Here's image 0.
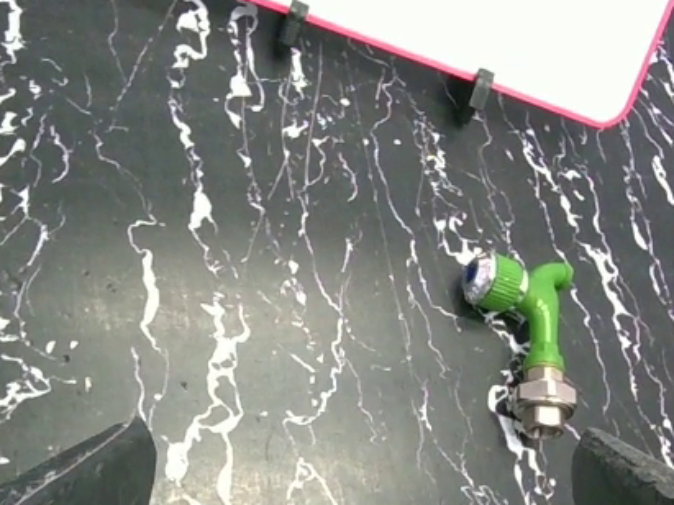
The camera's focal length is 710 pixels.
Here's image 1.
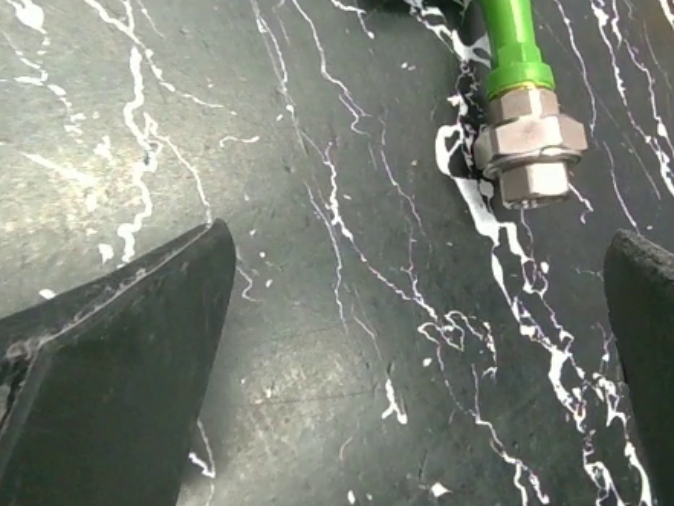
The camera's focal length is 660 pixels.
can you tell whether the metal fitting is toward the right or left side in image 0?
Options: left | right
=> right
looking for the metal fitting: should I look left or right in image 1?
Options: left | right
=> right
